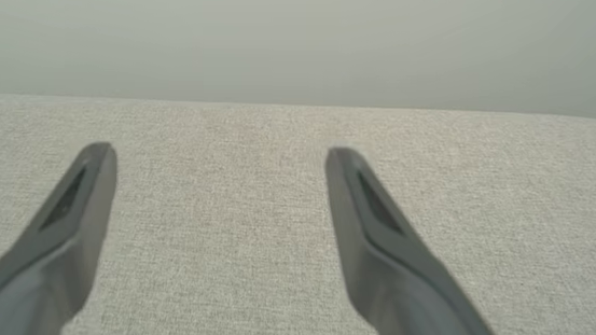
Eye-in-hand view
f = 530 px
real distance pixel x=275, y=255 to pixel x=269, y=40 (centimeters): 40.2
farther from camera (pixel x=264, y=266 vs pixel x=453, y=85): pixel x=453, y=85
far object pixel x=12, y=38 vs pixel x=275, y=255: pixel x=12, y=38
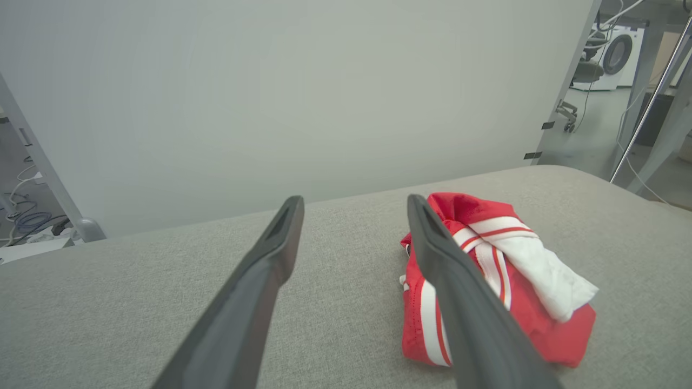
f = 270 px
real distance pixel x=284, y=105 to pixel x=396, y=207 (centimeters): 31.4
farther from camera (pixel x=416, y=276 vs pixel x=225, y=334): pixel x=416, y=276
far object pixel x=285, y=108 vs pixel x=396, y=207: pixel x=285, y=108
